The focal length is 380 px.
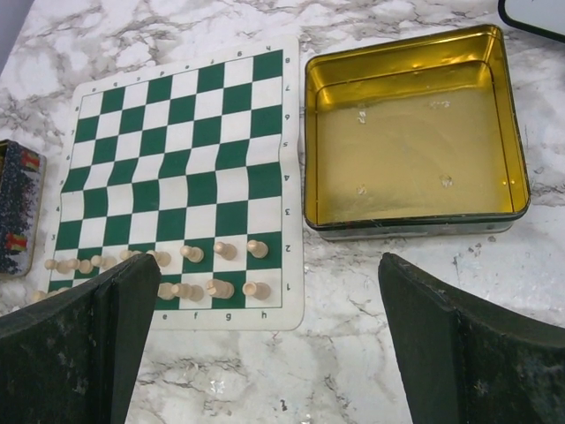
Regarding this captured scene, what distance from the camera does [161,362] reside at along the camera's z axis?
1.261 feet

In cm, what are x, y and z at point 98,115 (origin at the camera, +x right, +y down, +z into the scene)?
(-24.8, -13.1, 51.4)

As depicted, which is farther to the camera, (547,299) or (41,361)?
(547,299)

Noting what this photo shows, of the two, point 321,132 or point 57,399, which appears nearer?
point 57,399

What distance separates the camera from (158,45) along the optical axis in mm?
517

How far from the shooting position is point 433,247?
33.5cm

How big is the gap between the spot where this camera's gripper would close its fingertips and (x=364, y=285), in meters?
0.216

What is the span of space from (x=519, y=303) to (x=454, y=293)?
254 mm

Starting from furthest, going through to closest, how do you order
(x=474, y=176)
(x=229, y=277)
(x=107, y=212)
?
(x=107, y=212), (x=229, y=277), (x=474, y=176)

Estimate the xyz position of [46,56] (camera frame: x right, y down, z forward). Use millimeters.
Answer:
(-368, -241, 590)

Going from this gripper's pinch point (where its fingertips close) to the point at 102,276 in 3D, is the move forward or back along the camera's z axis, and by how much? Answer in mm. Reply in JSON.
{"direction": "back", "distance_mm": 34}

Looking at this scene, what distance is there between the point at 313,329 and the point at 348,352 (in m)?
0.036

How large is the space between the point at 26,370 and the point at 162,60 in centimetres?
50.3

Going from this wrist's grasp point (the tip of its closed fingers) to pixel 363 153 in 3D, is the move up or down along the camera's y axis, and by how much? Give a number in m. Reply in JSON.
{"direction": "up", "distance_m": 0.077}

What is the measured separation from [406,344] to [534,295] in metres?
0.247

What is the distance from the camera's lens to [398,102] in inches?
14.96

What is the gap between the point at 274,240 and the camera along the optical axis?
38.2 cm

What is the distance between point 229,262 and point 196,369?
4.26 inches

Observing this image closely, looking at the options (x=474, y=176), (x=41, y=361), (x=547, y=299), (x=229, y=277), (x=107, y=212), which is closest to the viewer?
(x=41, y=361)

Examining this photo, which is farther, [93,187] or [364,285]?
[93,187]

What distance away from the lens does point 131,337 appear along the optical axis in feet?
0.399

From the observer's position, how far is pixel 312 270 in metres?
0.363

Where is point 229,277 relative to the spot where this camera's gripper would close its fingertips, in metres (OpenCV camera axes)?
(-0.048, 0.047, 0.237)

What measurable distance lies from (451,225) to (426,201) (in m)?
0.044

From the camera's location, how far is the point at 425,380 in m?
0.102

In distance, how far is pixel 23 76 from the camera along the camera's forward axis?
1.949 ft

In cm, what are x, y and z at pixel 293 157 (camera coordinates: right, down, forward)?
(1.1, -5.6, 39.4)
